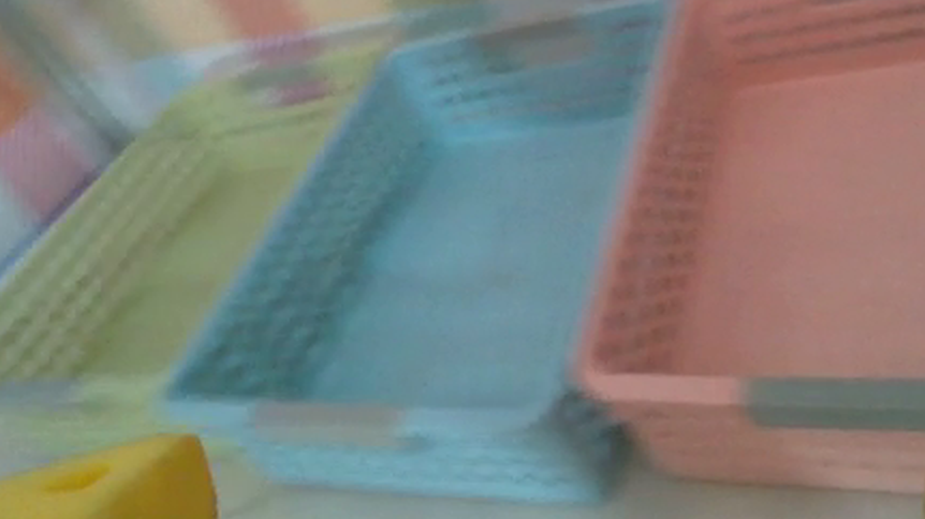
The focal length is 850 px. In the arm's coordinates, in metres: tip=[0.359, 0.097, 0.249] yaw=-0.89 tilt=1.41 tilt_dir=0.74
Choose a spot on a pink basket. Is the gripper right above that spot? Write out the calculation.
Pink basket: at (923, 202)
Going straight down, the gripper lands: below the image
Gap right in the image ≈ 0.107 m
Gap up in the image ≈ 0.265 m
Image right, in the arm's axes = (cos(yaw), sin(yaw)) = (cos(-0.89), sin(-0.89)) = (0.629, -0.777)
Image up, in the arm's axes = (-sin(yaw), cos(yaw)) = (0.777, 0.629)
Move = gap right × image right + gap up × image up = 0.107 × (0.629, -0.777) + 0.265 × (0.777, 0.629) = (0.273, 0.084) m
New position = tip + move = (0.359, 0.097) + (0.273, 0.084) = (0.632, 0.181) m
Distance to move = √(0.273² + 0.084²) = 0.286 m
Lined up (within 0.02 m)? 0.286 ≥ 0.02, so no
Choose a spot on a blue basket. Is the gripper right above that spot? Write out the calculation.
Blue basket: at (385, 348)
Going straight down, the gripper lands: below the image
Gap right in the image ≈ -0.191 m
Gap up in the image ≈ 0.269 m
Image right, in the arm's axes = (cos(yaw), sin(yaw)) = (cos(-0.89), sin(-0.89)) = (0.629, -0.777)
Image up, in the arm's axes = (-sin(yaw), cos(yaw)) = (0.777, 0.629)
Move = gap right × image right + gap up × image up = -0.191 × (0.629, -0.777) + 0.269 × (0.777, 0.629) = (0.089, 0.318) m
New position = tip + move = (0.359, 0.097) + (0.089, 0.318) = (0.448, 0.415) m
Distance to move = √(0.089² + 0.318²) = 0.330 m
Lined up (within 0.02 m)? 0.330 ≥ 0.02, so no
